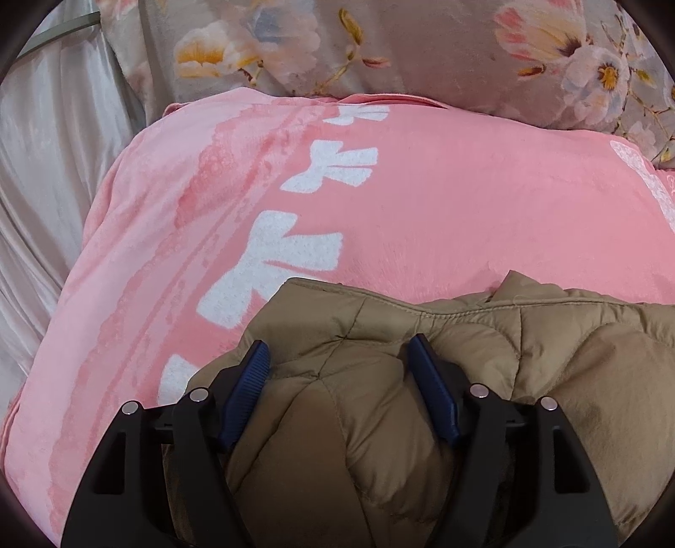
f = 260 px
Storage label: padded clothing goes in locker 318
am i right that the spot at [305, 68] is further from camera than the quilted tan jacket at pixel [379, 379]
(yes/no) Yes.
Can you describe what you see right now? Two black gripper jaws with blue pads press into a tan quilted item lying on pink fabric with white printed designs, with a floral cloth behind it.
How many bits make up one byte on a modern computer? Eight
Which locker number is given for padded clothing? Locker 318
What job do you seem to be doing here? Handling or folding a quilted item
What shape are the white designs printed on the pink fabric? Ribbon bows
